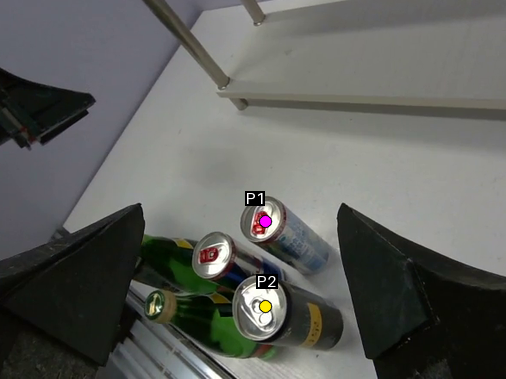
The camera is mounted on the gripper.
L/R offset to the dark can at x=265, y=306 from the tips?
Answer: 18 mm right
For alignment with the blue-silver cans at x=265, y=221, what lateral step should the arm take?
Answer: 20 mm right
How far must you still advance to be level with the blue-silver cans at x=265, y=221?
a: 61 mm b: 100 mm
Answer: b
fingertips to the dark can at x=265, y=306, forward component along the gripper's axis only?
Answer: 14 mm
